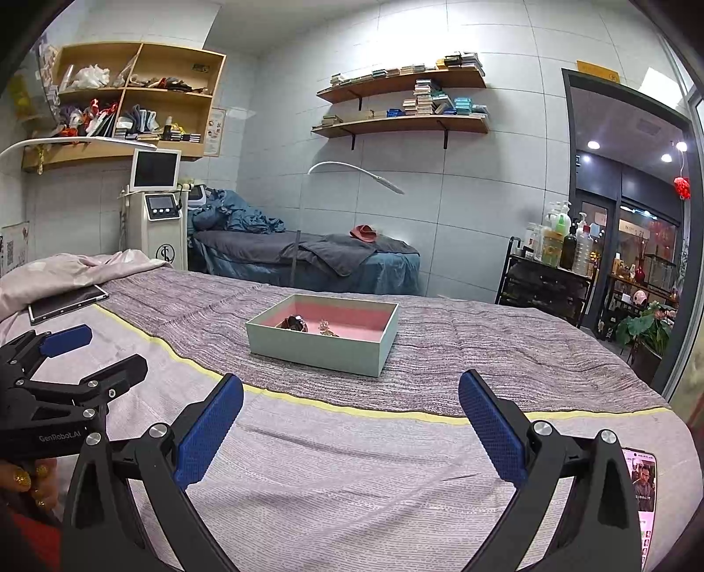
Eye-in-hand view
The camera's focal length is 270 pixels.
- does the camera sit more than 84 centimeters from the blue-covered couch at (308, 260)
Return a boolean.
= True
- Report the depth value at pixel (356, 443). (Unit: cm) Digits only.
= 21.2
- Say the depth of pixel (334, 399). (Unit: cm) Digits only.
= 28.1
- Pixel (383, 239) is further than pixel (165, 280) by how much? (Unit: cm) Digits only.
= 66.9
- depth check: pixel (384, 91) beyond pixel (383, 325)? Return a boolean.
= True
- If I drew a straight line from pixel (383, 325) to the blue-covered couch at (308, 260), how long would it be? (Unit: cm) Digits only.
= 68.5
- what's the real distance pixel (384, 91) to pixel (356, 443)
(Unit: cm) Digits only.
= 191.7
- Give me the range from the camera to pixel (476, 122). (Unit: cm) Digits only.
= 104.9
